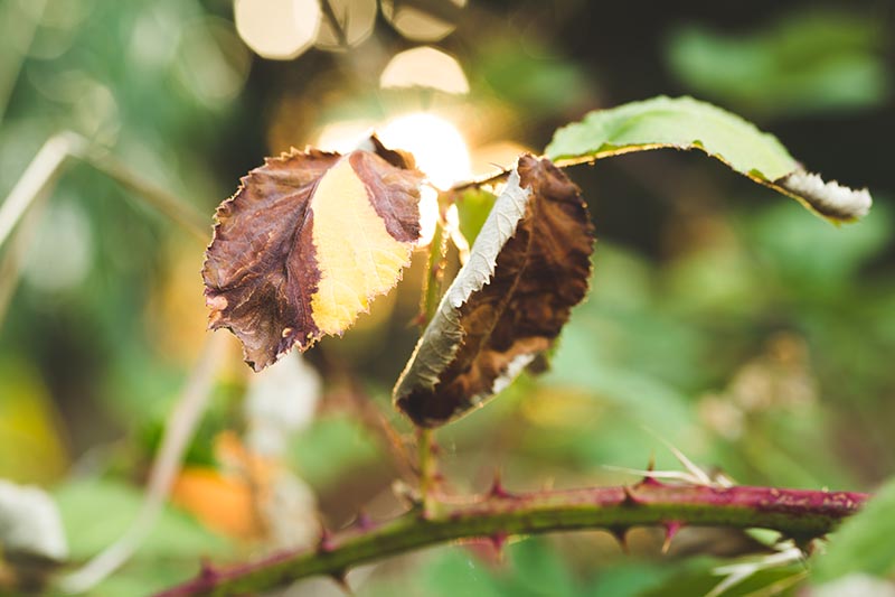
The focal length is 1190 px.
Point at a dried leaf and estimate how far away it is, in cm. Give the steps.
Location: (502, 297)
Endpoints: (424, 425), (572, 183)
Apparent span = √((572 − 424)² + (425 − 183)²) = 284 px
Real span ≈ 5.0 cm
Distance = focal length × real span / apparent span = 1190 × 5.0 / 284 = 21.0 cm
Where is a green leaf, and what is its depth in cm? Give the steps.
Location: (707, 139)
Endpoints: (557, 130), (868, 193)
Apparent span = √((868 − 557)² + (193 − 130)²) = 317 px
Real span ≈ 5.8 cm
Distance = focal length × real span / apparent span = 1190 × 5.8 / 317 = 21.8 cm
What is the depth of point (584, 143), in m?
0.220
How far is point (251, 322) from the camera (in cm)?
19.7
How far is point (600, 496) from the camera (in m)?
0.222
